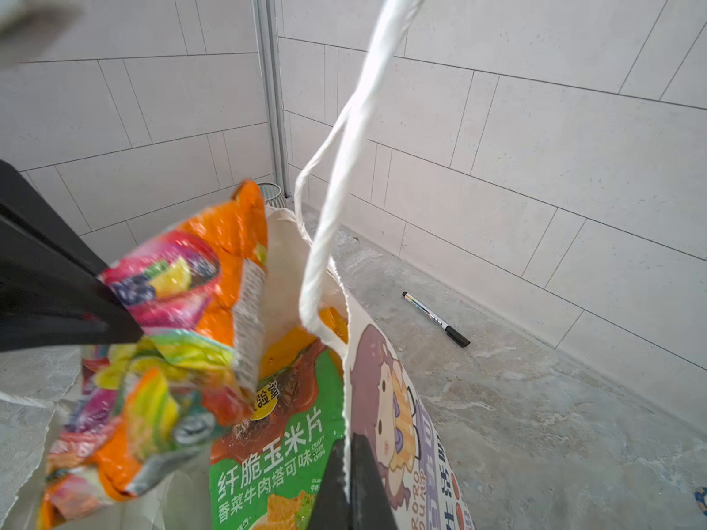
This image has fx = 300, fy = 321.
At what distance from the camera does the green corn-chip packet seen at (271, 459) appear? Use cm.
It's 16 centimetres away.

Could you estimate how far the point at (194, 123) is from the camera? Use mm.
It's about 653 millimetres away.

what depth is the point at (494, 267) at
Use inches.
The point at (494, 267) sits about 21 inches away.

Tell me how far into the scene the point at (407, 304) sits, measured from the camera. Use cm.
Close to 54 centimetres.

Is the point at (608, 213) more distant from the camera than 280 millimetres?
Yes.

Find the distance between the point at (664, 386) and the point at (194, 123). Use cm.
They're about 93 centimetres apart.

